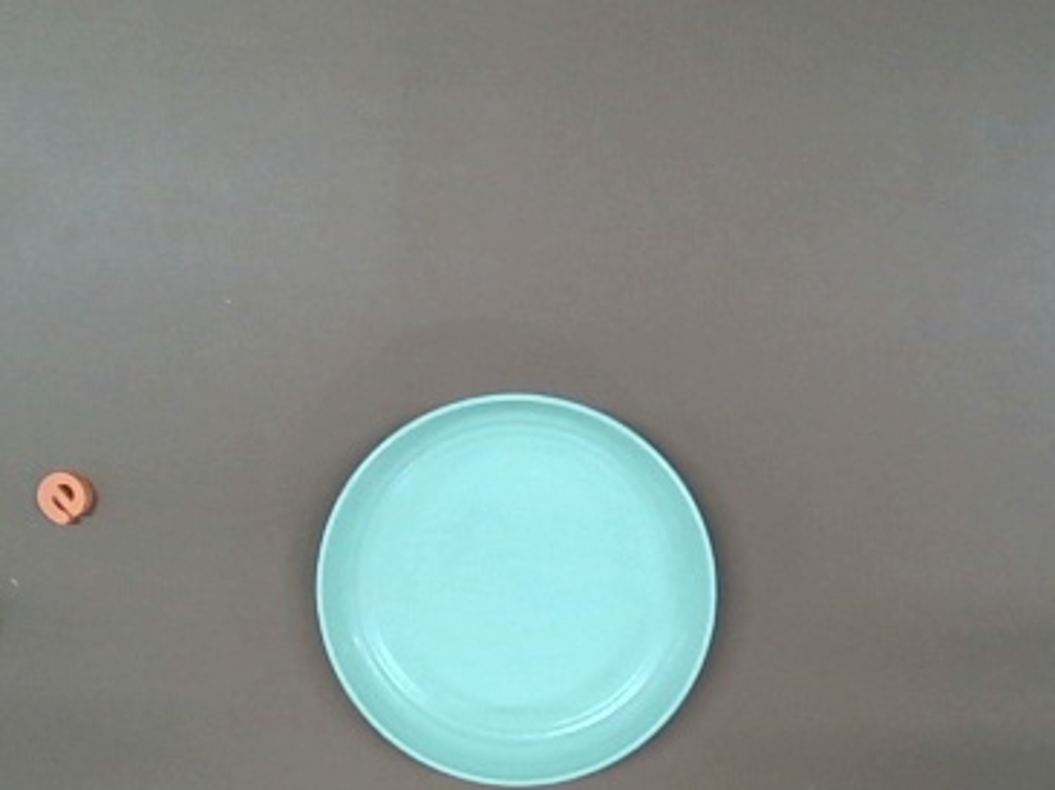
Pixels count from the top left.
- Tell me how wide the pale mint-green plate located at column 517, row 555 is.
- Best guess: 198mm.
